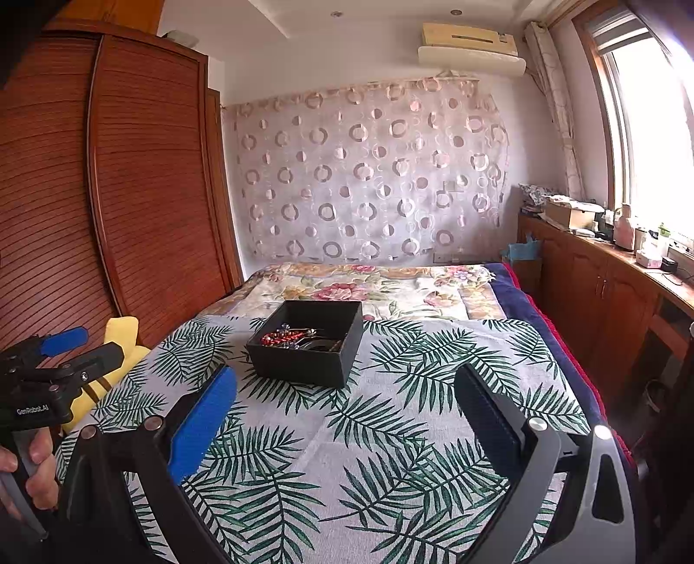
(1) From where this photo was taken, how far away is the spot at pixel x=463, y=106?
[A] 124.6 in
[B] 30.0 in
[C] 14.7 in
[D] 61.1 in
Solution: D
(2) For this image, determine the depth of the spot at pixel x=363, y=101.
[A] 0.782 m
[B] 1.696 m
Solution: B
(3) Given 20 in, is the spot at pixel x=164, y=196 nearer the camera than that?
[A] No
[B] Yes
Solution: A
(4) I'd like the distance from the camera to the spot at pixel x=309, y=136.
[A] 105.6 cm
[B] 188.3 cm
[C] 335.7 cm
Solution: B
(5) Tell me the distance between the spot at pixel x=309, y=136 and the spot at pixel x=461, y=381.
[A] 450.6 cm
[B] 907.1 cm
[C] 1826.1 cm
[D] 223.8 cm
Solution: D
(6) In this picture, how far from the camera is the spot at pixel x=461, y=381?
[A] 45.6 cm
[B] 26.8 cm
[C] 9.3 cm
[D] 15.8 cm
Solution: C
